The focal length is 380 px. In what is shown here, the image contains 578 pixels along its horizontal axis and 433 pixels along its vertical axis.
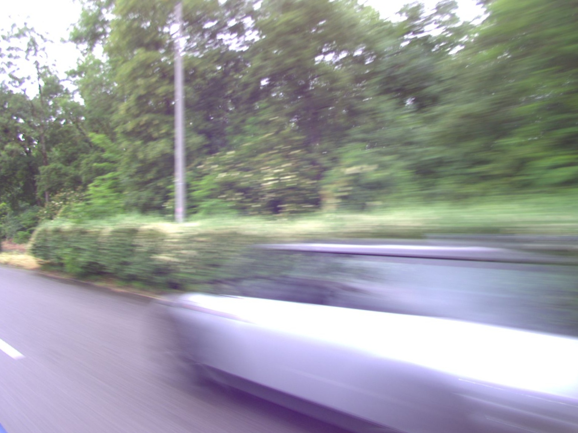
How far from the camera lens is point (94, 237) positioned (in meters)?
9.68

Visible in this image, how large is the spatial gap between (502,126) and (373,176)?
3.99 m

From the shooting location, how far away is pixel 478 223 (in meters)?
4.14

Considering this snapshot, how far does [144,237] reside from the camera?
815cm

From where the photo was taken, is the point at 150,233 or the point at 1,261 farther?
the point at 1,261

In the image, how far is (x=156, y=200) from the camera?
1810cm

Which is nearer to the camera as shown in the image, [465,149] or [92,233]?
[92,233]

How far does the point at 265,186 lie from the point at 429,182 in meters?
6.29

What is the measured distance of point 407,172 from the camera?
10841 millimetres

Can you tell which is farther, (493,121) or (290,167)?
(290,167)

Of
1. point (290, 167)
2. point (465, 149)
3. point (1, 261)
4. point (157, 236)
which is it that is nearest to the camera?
point (157, 236)

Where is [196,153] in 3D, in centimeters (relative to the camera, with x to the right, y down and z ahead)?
(-452, -301, 1817)

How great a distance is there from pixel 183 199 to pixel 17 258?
697 centimetres

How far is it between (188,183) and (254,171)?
3.42 meters

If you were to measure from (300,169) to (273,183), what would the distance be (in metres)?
1.59

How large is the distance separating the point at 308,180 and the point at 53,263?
9.80 meters

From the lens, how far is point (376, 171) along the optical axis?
10.3 m

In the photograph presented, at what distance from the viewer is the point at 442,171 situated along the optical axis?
1097 cm

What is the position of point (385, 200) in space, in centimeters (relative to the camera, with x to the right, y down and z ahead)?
(273, -44, 1083)

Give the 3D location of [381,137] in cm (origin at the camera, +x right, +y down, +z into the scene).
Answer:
(328, -274, 1354)

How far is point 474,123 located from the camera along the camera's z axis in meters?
10.9

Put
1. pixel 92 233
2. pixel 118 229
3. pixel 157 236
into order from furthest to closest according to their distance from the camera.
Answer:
pixel 92 233
pixel 118 229
pixel 157 236

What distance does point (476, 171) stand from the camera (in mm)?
10631
